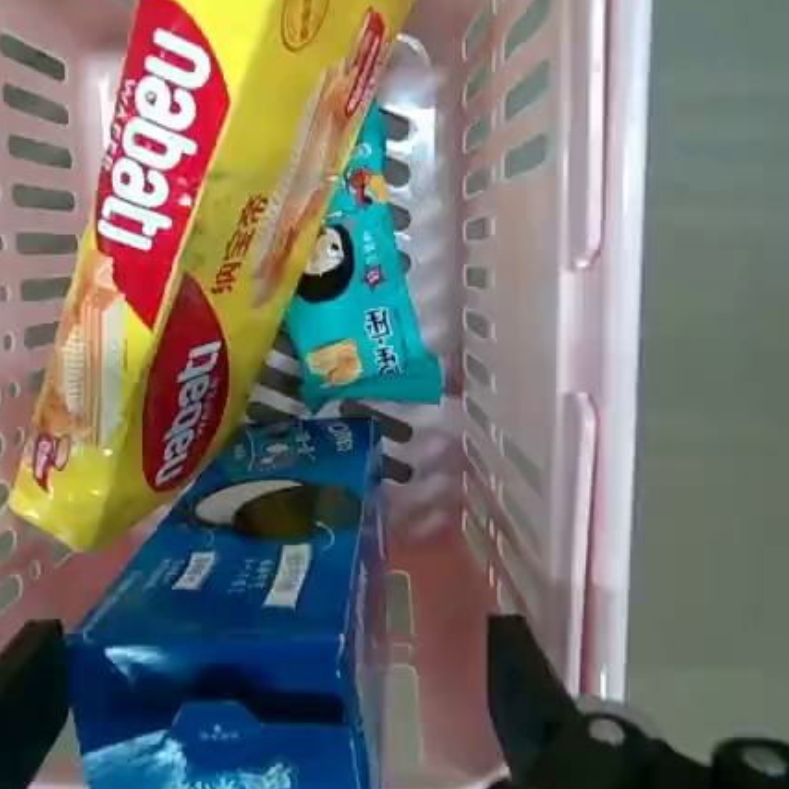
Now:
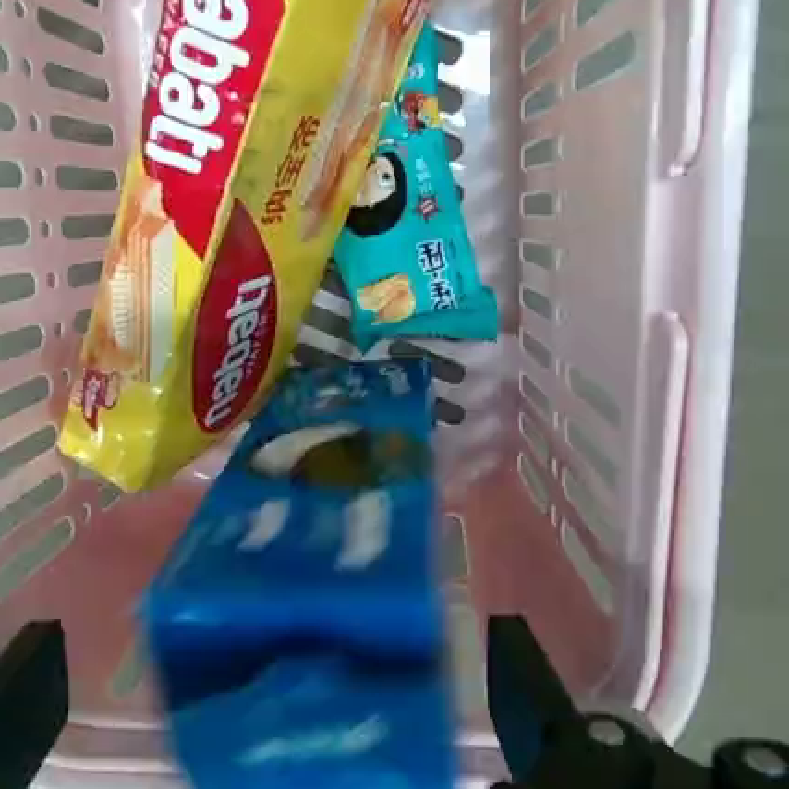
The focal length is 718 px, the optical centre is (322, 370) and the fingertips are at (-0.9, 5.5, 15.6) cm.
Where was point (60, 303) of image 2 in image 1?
[16, 365]
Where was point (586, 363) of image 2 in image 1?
[514, 432]
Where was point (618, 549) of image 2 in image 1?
[542, 613]
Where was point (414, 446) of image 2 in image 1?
[353, 499]
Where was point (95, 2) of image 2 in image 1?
[60, 77]
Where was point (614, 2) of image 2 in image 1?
[532, 106]
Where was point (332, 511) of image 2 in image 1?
[266, 558]
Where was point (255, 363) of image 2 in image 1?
[207, 423]
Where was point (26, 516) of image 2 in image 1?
out of view
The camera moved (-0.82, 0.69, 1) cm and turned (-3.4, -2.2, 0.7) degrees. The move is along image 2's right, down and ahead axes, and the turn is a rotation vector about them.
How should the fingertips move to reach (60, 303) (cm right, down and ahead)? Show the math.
Same point in image 1: (16, 365)
Lens distortion: small
Without the rotation = (16, 365) rotated by (3.4, 2.2, -0.7) degrees = (47, 326)
Parallax in y = 326 − 303 = 23 px
Pixels from centre = 326 − 370 = -44 px
Depth = (focal length × move down − pixels from centre × move ahead) / parallax = (718 × 0.69 − (-44) × 1) / 23 = (495.42 − (-44)) / 23 = 539.42 / 23 = 23.5 cm
Right of the camera = (x − centre x) × depth / focal length = (60 − 322) × 23.5 / 718 = -8.6 cm
Down from the camera = (y − centre y) × depth / focal length = (303 − 370) × 23.5 / 718 = -2.2 cm
Offset = (right, down, depth) − fingertips = (-8.6, -2.2, 23.5) − (-0.9, 5.5, 15.6) = (-7.7, -7.7, 7.9) cm
Between the fingers? no
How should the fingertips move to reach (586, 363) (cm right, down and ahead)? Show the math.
Same point in image 1: (514, 432)
Lens distortion: small
Without the rotation = (514, 432) rotated by (3.4, 2.2, -0.7) degrees = (544, 387)
Parallax in x = 544 − 586 = -42 px
Pixels from centre = 544 − 322 = 222 px
Depth = (focal length × move right − pixels from centre × move ahead) / parallax = (718 × (-0.82) − 222 × 1) / (-42) = (-588.76 − 222) / (-42) = -810.76 / (-42) = 19.3 cm
Right of the camera = (x − centre x) × depth / focal length = (586 − 322) × 19.3 / 718 = 7.1 cm
Down from the camera = (y − centre y) × depth / focal length = (363 − 370) × 19.3 / 718 = -0.2 cm
Offset = (right, down, depth) − fingertips = (7.1, -0.2, 19.3) − (-0.9, 5.5, 15.6) = (8.0, -5.7, 3.7) cm
Between the fingers? no
